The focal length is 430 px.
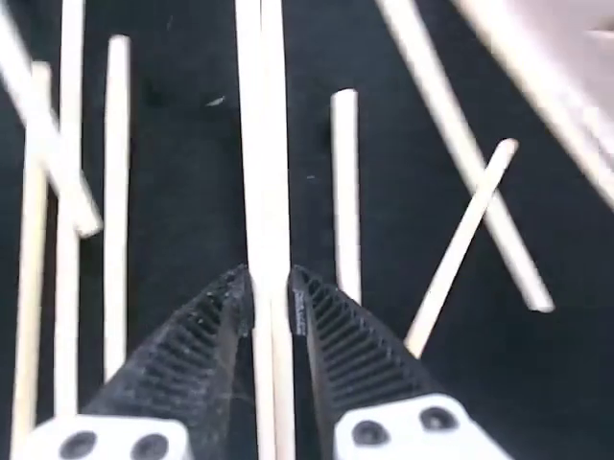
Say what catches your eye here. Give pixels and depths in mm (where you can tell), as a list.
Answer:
- loose sticks (345, 192): 158 mm
- chopstick (262, 145)

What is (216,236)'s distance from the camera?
154 millimetres

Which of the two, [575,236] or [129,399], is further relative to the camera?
[575,236]

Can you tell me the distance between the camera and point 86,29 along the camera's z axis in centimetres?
14.5

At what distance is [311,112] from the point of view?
15.5cm

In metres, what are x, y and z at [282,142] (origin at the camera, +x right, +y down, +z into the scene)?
(-0.012, -0.031, 0.151)

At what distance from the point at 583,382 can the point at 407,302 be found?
0.264 ft

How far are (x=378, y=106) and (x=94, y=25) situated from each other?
101mm

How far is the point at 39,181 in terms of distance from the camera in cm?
14.6

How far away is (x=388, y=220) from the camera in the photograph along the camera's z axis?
0.526 feet

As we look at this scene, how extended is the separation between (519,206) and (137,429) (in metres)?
0.148

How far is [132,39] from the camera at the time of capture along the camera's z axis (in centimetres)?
14.7

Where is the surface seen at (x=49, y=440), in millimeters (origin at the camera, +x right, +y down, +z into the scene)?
(-44, 34, 70)

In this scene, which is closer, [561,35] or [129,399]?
[129,399]

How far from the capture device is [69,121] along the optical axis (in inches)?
5.74

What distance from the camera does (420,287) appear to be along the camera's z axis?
163 millimetres

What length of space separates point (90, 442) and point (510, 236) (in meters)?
0.149
